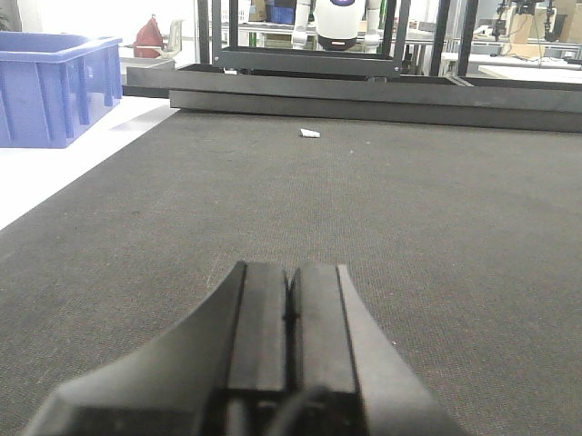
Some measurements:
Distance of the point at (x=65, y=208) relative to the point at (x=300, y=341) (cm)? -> The point at (x=65, y=208) lies at a distance from the point at (x=300, y=341) of about 47.7 centimetres.
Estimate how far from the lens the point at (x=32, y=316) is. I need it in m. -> The camera is separated from the point at (x=32, y=316) by 0.320 metres.
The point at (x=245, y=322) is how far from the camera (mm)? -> Measured from the camera, the point at (x=245, y=322) is 87 millimetres away.
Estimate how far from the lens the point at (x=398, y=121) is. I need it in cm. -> The camera is separated from the point at (x=398, y=121) by 92.1 centimetres.
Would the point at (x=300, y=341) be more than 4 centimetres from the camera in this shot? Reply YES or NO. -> YES
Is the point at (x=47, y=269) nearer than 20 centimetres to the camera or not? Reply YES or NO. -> NO
